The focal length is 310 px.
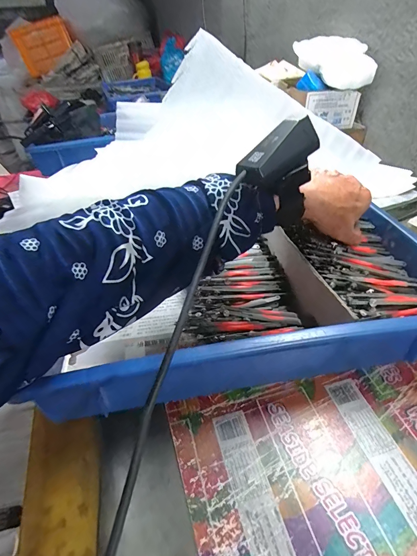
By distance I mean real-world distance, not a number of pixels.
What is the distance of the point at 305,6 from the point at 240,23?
1.154ft

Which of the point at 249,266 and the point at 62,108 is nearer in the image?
the point at 249,266

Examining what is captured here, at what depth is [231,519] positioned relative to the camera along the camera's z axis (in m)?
0.22

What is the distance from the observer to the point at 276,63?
28.67 inches

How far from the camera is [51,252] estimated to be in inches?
8.06

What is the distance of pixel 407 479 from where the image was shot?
23.8 cm

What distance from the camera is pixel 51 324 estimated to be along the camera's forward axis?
7.83 inches

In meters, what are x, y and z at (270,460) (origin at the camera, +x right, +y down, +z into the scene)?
(0.051, 0.149, 0.252)

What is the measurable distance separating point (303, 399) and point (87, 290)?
217mm

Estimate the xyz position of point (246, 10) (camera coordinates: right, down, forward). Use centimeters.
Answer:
(11.4, -81.6, 93.9)

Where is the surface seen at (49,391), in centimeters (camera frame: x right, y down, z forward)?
(-11.7, 8.4, 22.7)

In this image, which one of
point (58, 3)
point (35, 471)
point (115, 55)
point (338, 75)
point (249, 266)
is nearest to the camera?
point (35, 471)

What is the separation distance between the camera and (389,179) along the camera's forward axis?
1.711 ft

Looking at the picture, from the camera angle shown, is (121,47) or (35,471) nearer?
(35,471)

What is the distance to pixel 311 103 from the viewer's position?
22.71 inches

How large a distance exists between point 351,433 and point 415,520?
0.212 ft

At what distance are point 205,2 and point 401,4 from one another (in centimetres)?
80.3

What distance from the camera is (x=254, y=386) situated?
0.984 ft

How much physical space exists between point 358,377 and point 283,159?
220 mm

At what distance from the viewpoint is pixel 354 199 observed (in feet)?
1.00

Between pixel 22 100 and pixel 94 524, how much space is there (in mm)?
1587

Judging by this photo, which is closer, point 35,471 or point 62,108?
point 35,471

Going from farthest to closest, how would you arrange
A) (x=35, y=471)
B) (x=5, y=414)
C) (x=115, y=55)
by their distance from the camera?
(x=115, y=55) > (x=5, y=414) > (x=35, y=471)
